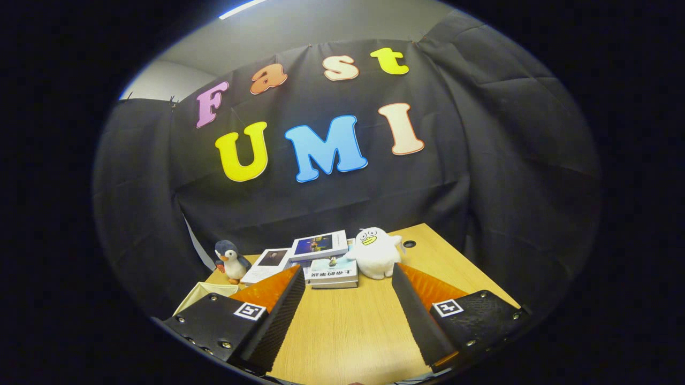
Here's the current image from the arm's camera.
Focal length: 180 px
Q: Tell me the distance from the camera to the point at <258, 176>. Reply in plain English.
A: 33.0 in.
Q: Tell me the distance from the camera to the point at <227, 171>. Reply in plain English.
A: 32.3 in.
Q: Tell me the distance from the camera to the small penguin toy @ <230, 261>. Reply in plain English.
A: 22.3 in.
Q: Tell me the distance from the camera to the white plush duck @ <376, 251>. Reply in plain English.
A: 20.2 in.
